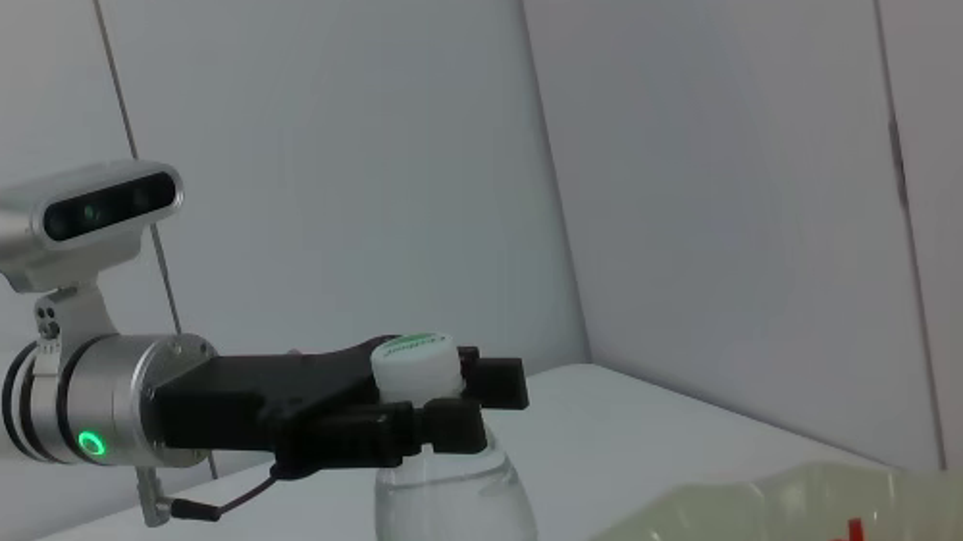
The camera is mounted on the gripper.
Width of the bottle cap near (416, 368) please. I'd estimate 3.3 centimeters.
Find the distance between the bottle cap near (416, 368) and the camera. About 43.2 centimeters.
